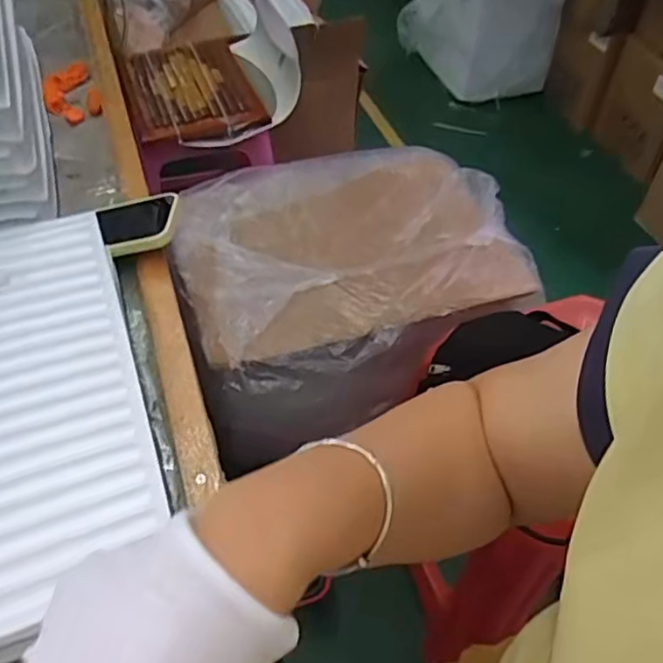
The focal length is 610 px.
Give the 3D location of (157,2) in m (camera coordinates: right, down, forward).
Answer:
(-0.467, -0.882, 1.629)

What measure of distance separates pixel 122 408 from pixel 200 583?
214 millimetres

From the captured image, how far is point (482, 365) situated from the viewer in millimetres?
732

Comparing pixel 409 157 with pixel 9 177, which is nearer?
pixel 9 177

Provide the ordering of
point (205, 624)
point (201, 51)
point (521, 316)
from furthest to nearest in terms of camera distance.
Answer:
point (201, 51)
point (521, 316)
point (205, 624)

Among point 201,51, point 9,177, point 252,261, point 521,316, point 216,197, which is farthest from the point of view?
point 201,51

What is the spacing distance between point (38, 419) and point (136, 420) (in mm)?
65

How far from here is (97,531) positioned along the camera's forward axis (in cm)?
34.7

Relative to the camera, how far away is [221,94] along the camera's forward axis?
119.0 cm

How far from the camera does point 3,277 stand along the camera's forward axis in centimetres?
47.8

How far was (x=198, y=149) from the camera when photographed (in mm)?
1145

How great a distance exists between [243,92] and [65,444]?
3.244 ft

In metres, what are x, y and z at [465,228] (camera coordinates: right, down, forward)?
(0.212, -0.162, 0.960)

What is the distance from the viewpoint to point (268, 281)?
2.863 feet

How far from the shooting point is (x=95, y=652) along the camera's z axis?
8.12 inches

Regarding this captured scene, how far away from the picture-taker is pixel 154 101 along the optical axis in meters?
1.192

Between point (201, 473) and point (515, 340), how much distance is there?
0.455 meters

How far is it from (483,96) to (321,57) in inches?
37.81

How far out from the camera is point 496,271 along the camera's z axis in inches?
36.51

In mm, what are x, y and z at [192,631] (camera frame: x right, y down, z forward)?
(-47, 102, 206)

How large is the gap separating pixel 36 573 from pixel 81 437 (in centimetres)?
8.7

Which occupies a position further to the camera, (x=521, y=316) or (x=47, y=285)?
(x=521, y=316)
